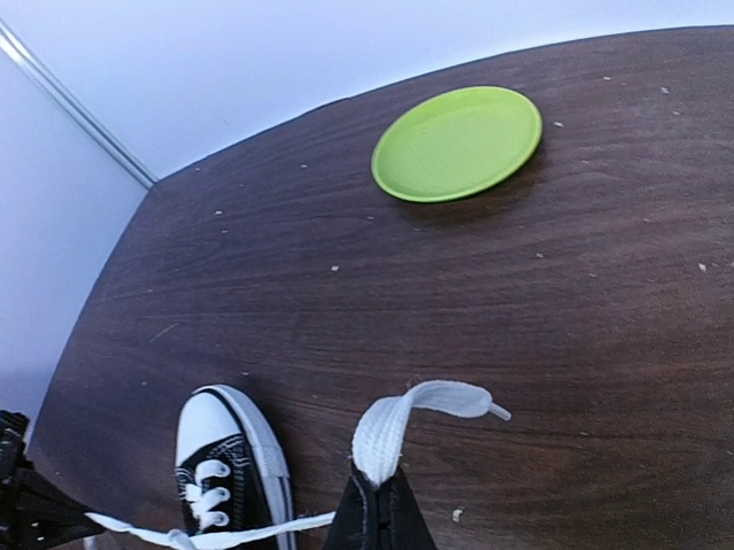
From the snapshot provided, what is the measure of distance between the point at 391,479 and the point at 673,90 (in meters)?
0.374

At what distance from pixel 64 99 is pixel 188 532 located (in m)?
0.843

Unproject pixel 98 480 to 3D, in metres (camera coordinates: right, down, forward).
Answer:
(-0.297, 0.226, 0.317)

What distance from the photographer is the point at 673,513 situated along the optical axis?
0.384ft

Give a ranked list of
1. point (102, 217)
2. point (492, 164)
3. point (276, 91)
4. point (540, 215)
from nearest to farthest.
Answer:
point (540, 215) → point (492, 164) → point (276, 91) → point (102, 217)

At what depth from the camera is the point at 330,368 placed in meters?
0.263

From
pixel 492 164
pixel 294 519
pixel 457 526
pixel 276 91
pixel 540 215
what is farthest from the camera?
pixel 276 91

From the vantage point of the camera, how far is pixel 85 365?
0.466 m

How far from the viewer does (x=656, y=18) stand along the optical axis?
0.292 metres

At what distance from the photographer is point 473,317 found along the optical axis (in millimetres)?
233

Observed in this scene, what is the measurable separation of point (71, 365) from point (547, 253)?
670mm

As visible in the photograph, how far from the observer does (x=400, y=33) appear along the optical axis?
0.418 m

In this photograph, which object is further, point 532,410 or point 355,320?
point 355,320

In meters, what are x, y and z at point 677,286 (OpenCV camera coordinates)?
(0.177, 0.007, 0.173)

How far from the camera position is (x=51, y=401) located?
47.9cm

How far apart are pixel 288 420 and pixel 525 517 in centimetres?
16.6

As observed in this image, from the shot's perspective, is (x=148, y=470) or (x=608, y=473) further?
(x=148, y=470)

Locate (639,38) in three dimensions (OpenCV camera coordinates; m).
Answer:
(0.296, -0.258, 0.297)

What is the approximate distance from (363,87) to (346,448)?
0.459 metres

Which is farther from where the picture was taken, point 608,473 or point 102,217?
point 102,217

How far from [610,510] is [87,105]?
967 mm

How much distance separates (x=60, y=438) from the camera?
40.4cm

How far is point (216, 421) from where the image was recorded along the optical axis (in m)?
0.229
